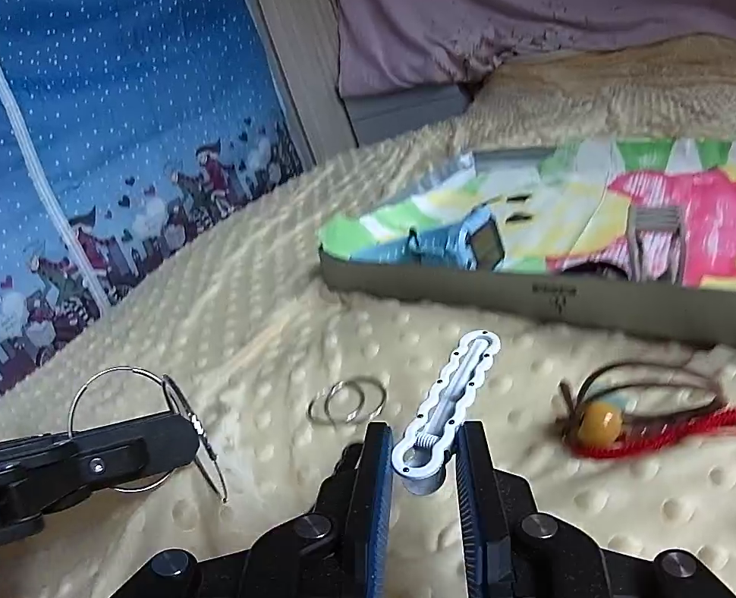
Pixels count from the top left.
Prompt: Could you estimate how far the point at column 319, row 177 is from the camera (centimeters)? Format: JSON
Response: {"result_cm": 66.6}

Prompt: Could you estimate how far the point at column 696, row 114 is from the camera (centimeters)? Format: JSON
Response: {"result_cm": 52.2}

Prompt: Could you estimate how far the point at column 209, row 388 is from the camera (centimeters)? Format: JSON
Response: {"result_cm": 27.7}

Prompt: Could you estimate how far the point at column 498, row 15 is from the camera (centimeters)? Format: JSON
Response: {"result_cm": 122.8}

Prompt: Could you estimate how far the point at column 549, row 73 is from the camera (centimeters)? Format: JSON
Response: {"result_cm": 106.7}

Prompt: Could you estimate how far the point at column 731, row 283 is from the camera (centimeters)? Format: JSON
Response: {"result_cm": 20.5}

